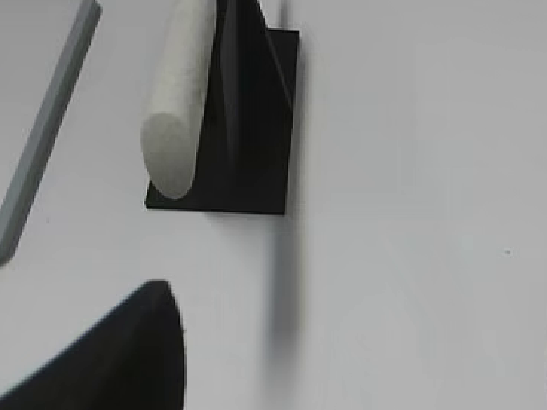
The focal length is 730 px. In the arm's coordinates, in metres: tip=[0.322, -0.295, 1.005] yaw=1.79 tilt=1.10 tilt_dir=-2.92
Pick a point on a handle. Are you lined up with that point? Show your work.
Handle: pixel (186, 94)
Where the gripper would land if lowered straight down: below the picture
Offset right in the picture ≈ -0.065 m
Offset up in the picture ≈ 0.136 m
Picture right, in the arm's axes = (cos(yaw), sin(yaw)) = (cos(1.79), sin(1.79)) = (-0.217, 0.976)
Picture up, in the arm's axes = (-sin(yaw), cos(yaw)) = (-0.976, -0.217)
Move = offset right × picture right + offset up × picture up = -0.065 × (-0.217, 0.976) + 0.136 × (-0.976, -0.217) = (-0.119, -0.093) m
Goal = tip + move = (0.322, -0.295) + (-0.119, -0.093) = (0.203, -0.388) m
Length of the move = √((-0.119)² + (-0.093)²) = 0.151 m
Lined up (within 0.02 m)? 0.151 ≥ 0.02, so no
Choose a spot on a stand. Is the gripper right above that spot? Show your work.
Stand: pixel (251, 138)
Where the gripper would land if lowered straight down: below the picture
Offset right in the picture ≈ -0.067 m
Offset up in the picture ≈ 0.240 m
Picture right, in the arm's axes = (cos(yaw), sin(yaw)) = (cos(1.79), sin(1.79)) = (-0.217, 0.976)
Picture up, in the arm's axes = (-sin(yaw), cos(yaw)) = (-0.976, -0.217)
Move = offset right × picture right + offset up × picture up = -0.067 × (-0.217, 0.976) + 0.240 × (-0.976, -0.217) = (-0.220, -0.117) m
Goal = tip + move = (0.322, -0.295) + (-0.220, -0.117) = (0.102, -0.412) m
Length of the move = √((-0.220)² + (-0.117)²) = 0.249 m
Lined up (within 0.02 m)? 0.249 ≥ 0.02, so no
